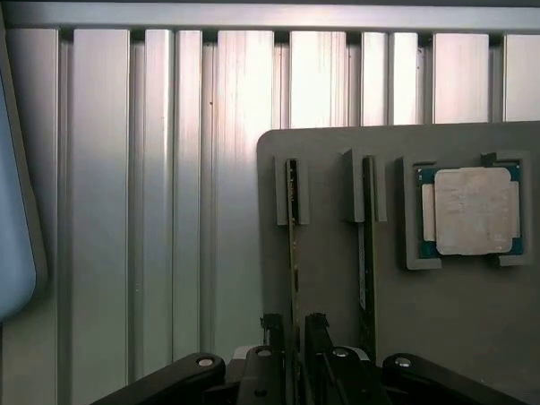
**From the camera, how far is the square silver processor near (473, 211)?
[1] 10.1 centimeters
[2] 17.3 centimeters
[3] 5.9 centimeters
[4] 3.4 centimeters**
[2] 17.3 centimeters

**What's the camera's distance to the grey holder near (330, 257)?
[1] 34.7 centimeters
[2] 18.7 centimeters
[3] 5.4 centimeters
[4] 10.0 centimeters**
[2] 18.7 centimeters

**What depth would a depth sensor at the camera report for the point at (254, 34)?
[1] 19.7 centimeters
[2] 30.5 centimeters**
[1] 19.7 centimeters

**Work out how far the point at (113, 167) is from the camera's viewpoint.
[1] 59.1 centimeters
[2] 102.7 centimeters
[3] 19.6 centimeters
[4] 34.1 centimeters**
[3] 19.6 centimeters

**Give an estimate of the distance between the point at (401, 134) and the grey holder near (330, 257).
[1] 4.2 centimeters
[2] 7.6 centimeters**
[2] 7.6 centimeters

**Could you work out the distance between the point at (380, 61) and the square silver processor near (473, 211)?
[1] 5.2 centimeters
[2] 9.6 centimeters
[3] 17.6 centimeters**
[2] 9.6 centimeters

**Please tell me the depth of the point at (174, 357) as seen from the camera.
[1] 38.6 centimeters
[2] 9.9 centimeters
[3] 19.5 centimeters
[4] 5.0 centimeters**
[3] 19.5 centimeters

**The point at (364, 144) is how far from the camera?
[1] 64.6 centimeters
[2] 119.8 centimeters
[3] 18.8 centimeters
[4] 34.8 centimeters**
[3] 18.8 centimeters

